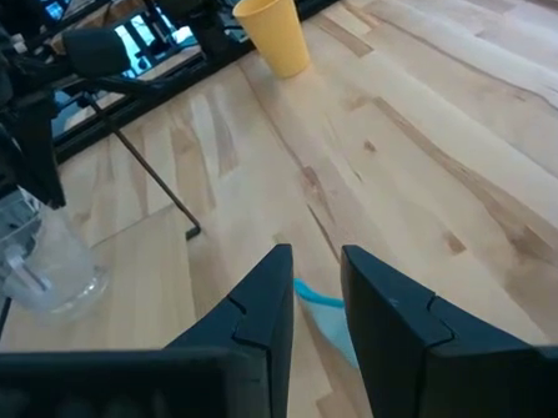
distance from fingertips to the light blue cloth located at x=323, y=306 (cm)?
21.0 centimeters
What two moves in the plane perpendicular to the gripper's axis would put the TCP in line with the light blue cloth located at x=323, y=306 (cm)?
1.6 centimeters to the right and 13.3 centimeters down
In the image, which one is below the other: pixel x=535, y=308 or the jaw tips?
pixel x=535, y=308
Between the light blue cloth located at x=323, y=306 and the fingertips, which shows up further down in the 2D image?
the light blue cloth located at x=323, y=306
